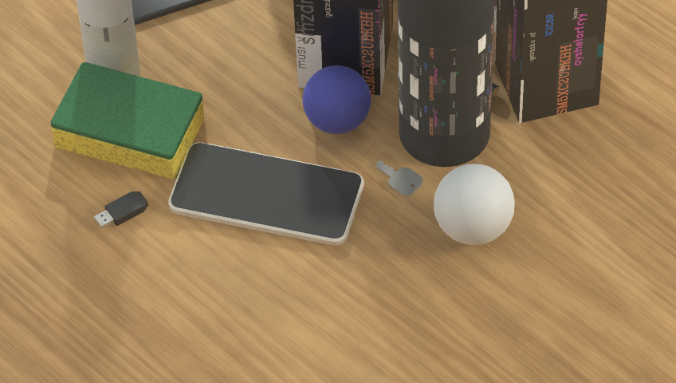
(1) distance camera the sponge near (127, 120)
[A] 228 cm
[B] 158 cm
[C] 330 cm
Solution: [A]
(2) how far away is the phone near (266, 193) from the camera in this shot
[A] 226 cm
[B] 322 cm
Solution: [A]
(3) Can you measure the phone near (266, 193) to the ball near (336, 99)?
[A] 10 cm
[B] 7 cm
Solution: [A]
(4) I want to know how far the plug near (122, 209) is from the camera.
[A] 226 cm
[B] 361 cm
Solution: [A]
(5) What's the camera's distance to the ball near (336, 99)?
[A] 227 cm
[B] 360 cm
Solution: [A]
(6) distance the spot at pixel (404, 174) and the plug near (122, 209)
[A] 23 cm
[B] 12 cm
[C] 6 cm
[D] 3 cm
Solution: [A]
